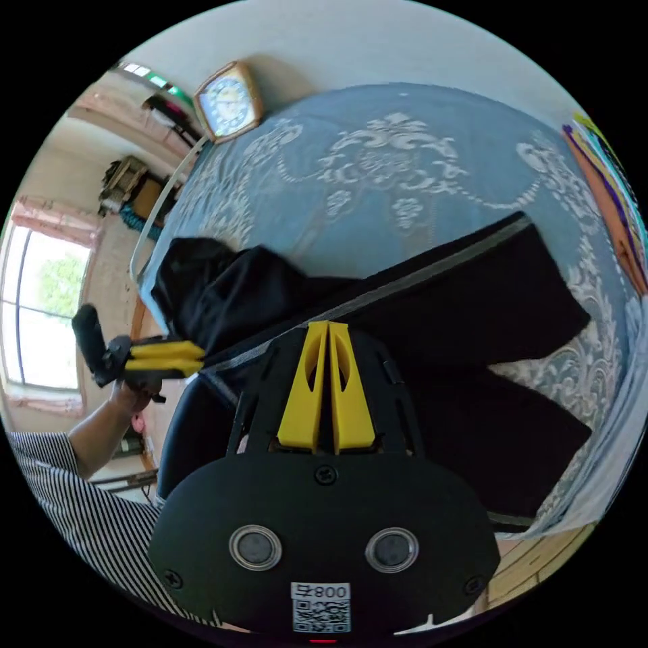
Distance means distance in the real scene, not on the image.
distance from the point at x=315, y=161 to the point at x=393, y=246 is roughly 0.309 m
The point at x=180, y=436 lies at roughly 0.332 m from the camera.
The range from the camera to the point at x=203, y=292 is 0.407 m.
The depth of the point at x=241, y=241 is 0.401 m.
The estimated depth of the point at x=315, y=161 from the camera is 0.343 m.
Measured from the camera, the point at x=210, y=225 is 0.490 m away.
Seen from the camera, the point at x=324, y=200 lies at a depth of 0.316 m.
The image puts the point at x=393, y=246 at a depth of 0.255 m.
